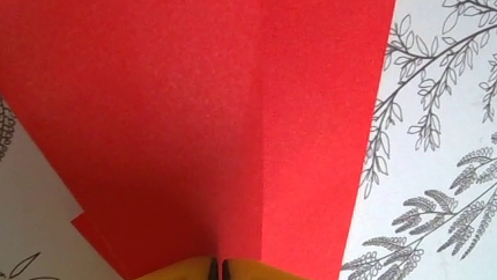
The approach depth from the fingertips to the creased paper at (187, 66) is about 2.1 centimeters.
